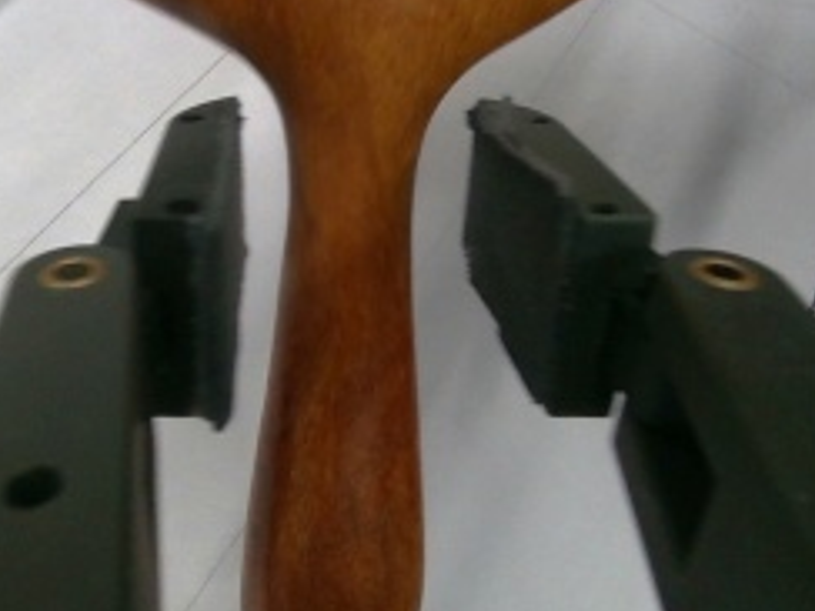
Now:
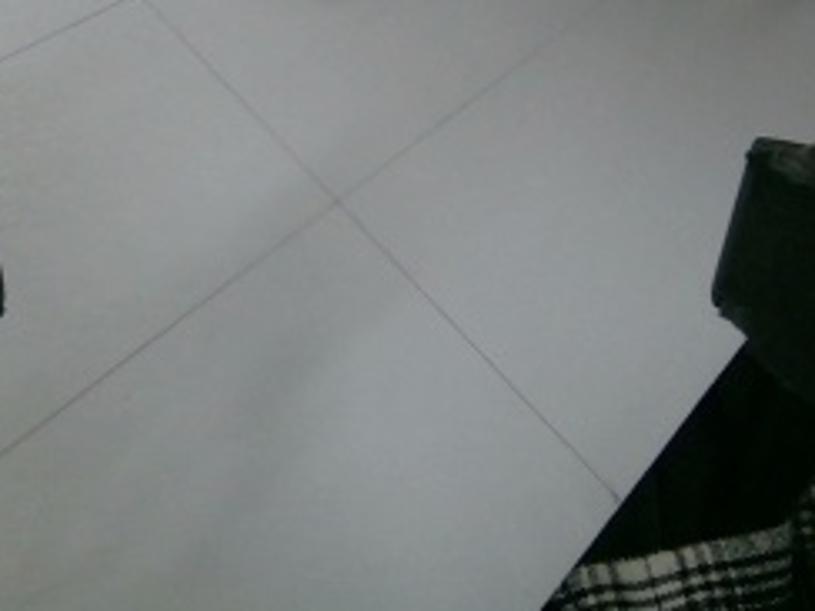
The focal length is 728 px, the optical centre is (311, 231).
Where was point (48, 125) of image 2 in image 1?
out of view
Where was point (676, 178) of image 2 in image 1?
[529, 544]
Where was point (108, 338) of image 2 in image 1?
out of view
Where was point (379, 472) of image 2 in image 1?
out of view
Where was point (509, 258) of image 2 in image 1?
out of view
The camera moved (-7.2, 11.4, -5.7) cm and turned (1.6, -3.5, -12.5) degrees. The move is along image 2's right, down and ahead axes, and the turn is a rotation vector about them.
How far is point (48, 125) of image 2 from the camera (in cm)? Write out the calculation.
In image 1: out of view, so can't triangulate
Depth by eye ≈ 20.1 cm
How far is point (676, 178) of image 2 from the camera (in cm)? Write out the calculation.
In image 1: (529, 544)
Lens distortion: small
Corrected for the turn = (529, 544) rotated by (-1.6, 3.5, 12.5) degrees = (503, 620)
Shift in y = 620 − 178 = 442 px
Pixels from centre = 620 − 231 = 389 px
Depth = (focal length × move down − pixels from centre × move ahead) / shift = (728 × 11.4 − 389 × (-5.7)) / 442 = (8299.2 − (-2217.3)) / 442 = 10516.5 / 442 = 23.8 cm
